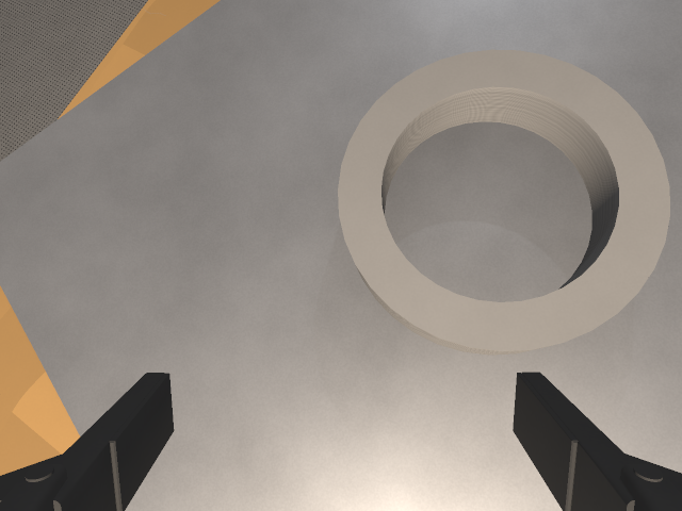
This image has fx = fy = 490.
The distance from the camera to the spot at pixel column 266, row 93 is 21.2 cm.
The camera is separated from the spot at pixel column 129, row 382 by 18.8 cm.
The camera is separated from the spot at pixel column 195, row 276 by 19.5 cm.
Relative to the camera, the spot at pixel column 17, row 139 sits at a depth of 134.5 cm.
In this image, the depth of the spot at pixel column 222, row 349 is roughly 18.6 cm.
